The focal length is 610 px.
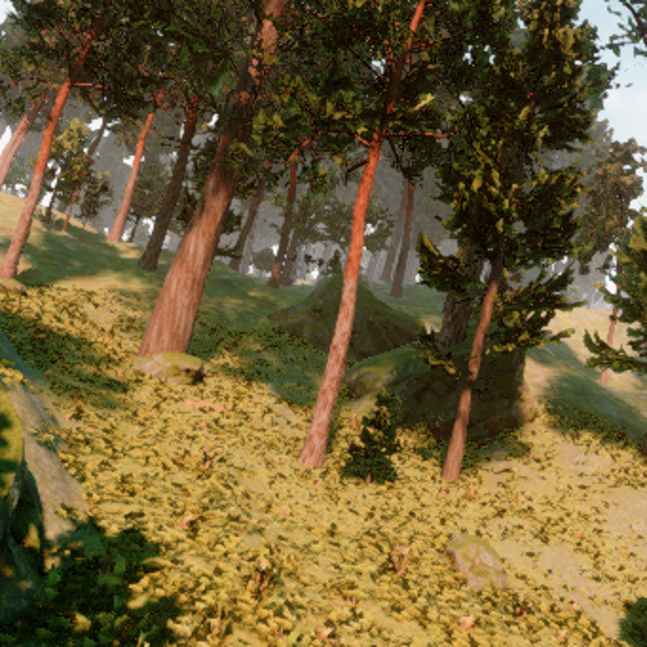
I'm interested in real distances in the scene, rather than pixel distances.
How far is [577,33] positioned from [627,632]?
2452cm

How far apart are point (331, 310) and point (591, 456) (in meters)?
18.4

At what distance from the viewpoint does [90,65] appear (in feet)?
121

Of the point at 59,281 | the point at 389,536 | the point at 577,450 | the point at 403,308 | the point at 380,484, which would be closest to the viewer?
the point at 389,536

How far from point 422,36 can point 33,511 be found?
23.4 m

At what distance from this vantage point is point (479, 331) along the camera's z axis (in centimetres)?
2660

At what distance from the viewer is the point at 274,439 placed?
25.0 m

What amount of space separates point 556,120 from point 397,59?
25.9 ft

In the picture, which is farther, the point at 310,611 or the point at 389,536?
the point at 389,536

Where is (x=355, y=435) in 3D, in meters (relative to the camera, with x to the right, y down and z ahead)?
(1.75, 5.21, 29.31)

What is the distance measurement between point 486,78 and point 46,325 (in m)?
21.4

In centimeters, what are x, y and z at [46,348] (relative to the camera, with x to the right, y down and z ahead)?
(-994, 79, 2495)

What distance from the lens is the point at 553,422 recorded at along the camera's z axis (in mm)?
34054

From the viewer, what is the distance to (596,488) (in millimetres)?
26369

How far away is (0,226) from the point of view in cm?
4156

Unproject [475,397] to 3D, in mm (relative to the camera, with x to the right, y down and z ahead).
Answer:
(8041, 3837, 31123)

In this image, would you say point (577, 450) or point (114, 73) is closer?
point (577, 450)

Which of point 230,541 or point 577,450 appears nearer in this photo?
point 230,541

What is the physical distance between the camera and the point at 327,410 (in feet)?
79.6

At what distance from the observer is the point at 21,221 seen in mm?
33802

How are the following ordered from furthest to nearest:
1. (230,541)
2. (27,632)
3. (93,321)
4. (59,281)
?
(59,281)
(93,321)
(230,541)
(27,632)

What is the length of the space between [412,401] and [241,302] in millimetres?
17920

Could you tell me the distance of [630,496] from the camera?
25268 mm
